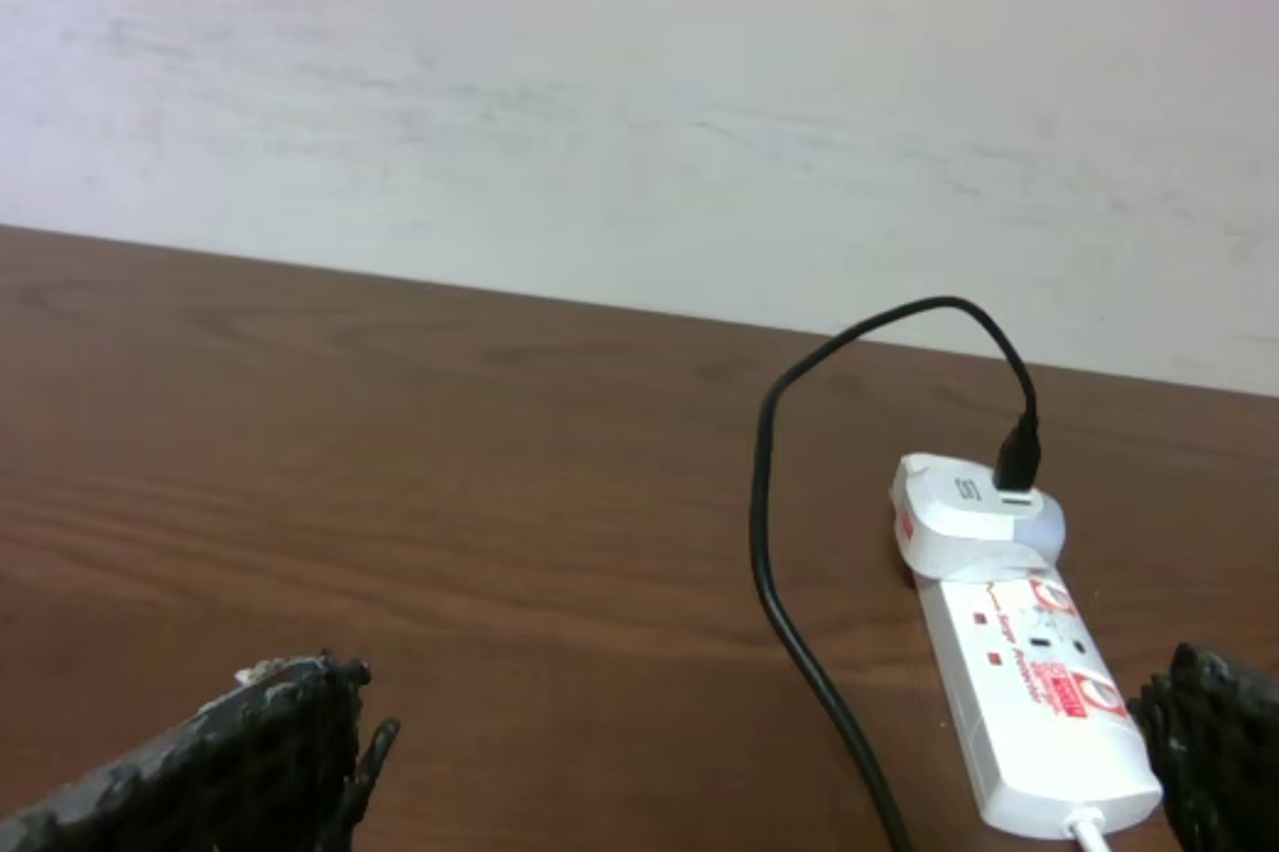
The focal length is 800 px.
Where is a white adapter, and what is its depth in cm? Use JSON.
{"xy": [1066, 784], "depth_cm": 26.0}
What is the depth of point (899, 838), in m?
0.26
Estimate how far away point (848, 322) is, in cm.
62.3
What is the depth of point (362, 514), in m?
0.37
